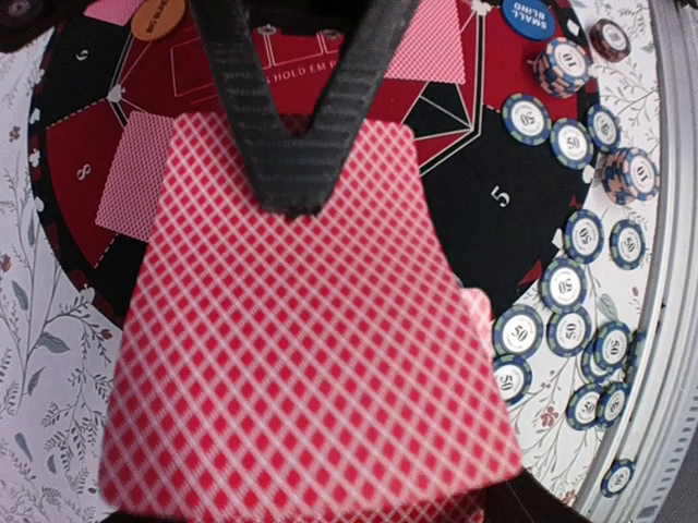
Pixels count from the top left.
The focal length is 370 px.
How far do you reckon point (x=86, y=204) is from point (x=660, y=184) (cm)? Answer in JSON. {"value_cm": 46.2}
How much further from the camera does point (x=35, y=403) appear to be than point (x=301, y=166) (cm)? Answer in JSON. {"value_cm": 14.8}
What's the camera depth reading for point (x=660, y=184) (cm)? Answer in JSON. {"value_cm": 23.6}
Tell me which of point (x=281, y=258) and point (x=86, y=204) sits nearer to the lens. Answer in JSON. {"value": "point (x=281, y=258)"}
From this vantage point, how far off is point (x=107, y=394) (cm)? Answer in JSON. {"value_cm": 22.9}
